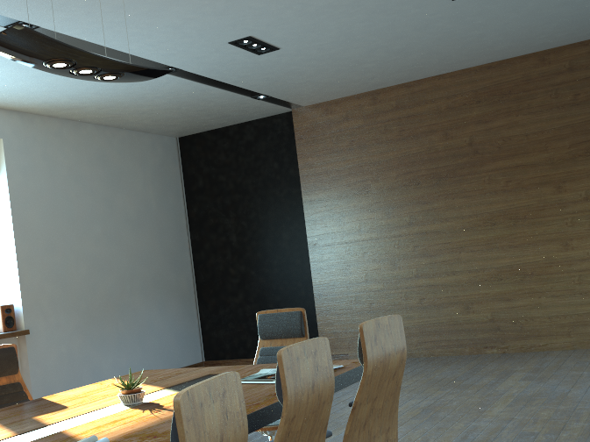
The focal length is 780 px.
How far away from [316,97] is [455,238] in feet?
8.88

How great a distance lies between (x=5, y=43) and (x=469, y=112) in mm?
7735

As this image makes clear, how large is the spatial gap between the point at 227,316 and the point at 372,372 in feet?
28.9

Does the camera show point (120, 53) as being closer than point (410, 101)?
Yes

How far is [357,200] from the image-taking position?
11.0 metres

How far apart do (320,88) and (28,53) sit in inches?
275

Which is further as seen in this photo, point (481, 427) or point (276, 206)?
point (276, 206)

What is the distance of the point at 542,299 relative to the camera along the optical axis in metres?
9.94

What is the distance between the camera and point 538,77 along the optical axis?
9.99 m

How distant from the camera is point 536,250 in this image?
32.8ft

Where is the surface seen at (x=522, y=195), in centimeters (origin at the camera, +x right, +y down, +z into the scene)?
(286, -32, 1006)

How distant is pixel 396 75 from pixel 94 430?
784 centimetres

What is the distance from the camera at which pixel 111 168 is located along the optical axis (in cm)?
1091

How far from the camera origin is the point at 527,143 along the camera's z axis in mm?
10045

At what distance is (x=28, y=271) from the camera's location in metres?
9.19

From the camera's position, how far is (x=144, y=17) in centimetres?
681

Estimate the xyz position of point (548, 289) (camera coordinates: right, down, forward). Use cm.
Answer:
(316, 87, 991)

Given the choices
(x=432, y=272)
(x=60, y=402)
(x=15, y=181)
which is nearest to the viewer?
(x=60, y=402)

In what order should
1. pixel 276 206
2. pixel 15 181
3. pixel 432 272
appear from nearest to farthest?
pixel 15 181
pixel 432 272
pixel 276 206

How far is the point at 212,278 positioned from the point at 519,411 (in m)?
6.57

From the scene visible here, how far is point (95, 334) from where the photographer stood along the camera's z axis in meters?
10.1

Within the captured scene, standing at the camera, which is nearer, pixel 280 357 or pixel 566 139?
pixel 280 357

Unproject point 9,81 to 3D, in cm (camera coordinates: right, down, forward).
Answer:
(-302, -147, 814)
